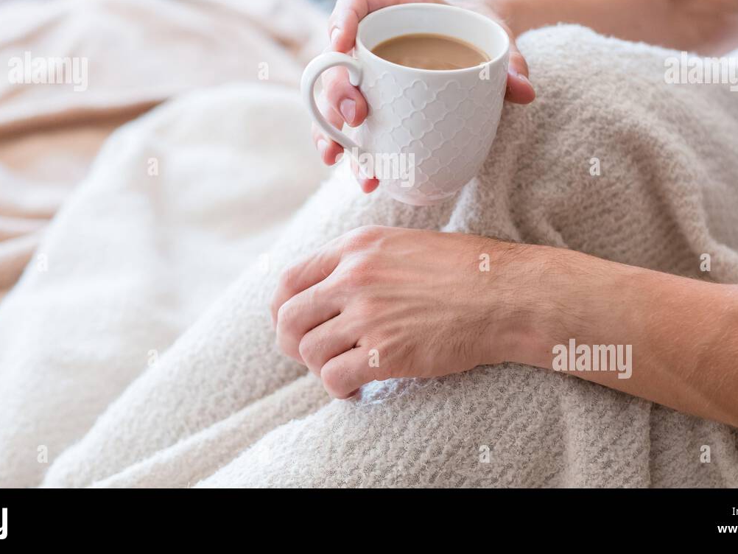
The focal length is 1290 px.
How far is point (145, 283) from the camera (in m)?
0.97
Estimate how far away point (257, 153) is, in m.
1.12
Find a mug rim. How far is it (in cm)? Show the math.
Position in the image: (437, 6)
Endpoints: (356, 30), (510, 40)
Apparent size = √((510 - 356)² + (40 - 30)²) = 154 px
True size ≈ 8.6 cm
Depth = focal length × true size / apparent size = 1290 × 8.6 / 154 = 72.0 cm
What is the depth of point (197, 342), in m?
0.85
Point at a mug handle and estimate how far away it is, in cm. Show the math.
Position in the image: (310, 92)
Endpoints: (326, 53), (346, 152)
Apparent size = √((346 - 326)² + (152 - 53)²) = 101 px
True size ≈ 5.6 cm
Depth = focal length × true size / apparent size = 1290 × 5.6 / 101 = 71.5 cm
